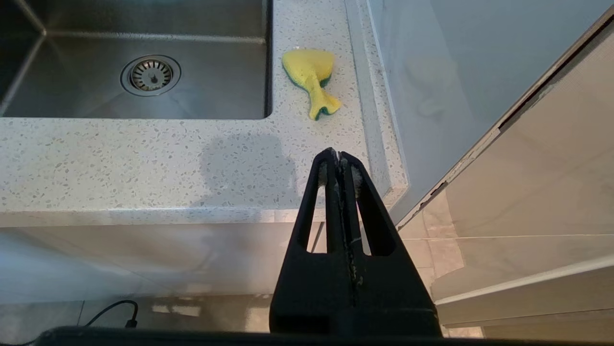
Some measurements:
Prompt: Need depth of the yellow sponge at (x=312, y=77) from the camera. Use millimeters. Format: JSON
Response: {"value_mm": 336}

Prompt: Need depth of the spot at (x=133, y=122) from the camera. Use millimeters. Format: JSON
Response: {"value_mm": 313}

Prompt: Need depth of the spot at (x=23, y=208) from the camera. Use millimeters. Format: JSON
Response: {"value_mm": 268}

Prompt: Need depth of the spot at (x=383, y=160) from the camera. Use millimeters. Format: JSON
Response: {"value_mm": 289}

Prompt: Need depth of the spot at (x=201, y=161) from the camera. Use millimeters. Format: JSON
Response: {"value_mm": 301}

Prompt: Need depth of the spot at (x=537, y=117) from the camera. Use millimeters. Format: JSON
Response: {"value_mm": 161}

